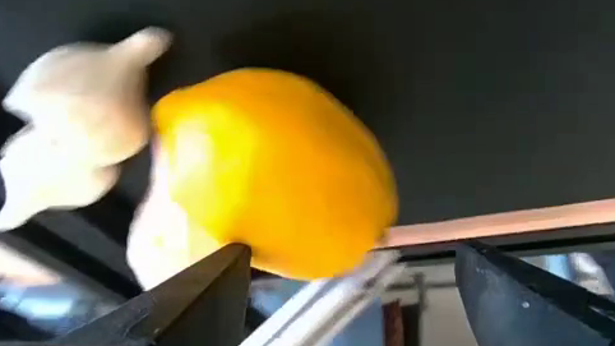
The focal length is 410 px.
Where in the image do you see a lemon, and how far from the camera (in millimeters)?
(274,169), 103 millimeters

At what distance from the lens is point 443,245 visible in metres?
0.179

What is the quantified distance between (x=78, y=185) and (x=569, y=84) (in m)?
0.150

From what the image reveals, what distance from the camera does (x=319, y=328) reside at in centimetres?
17.3

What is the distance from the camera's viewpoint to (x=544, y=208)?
15.2 cm

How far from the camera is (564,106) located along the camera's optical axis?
0.116 meters

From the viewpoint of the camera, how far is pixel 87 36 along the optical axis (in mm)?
120

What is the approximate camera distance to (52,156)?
0.411ft

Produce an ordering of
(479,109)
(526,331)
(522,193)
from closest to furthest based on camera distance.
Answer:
(526,331), (479,109), (522,193)

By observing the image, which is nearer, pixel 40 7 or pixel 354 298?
pixel 40 7

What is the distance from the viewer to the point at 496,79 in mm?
113

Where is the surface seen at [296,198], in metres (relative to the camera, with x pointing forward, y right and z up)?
(0.107, -0.003, -0.007)

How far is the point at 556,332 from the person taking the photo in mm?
66

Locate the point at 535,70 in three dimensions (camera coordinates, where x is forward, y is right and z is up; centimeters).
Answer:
(10.9, 6.1, 2.7)

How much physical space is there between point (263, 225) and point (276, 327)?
85mm

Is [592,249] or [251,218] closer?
[251,218]

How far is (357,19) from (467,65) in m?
0.032

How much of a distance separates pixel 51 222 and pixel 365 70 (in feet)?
0.544
